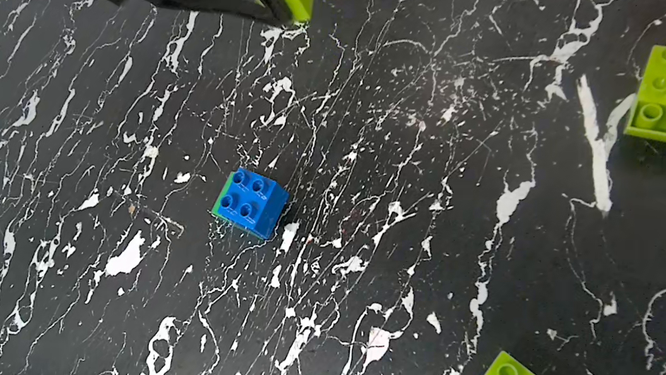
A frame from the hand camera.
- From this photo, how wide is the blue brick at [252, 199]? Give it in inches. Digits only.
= 1.7
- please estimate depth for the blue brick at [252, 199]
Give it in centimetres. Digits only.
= 28.4
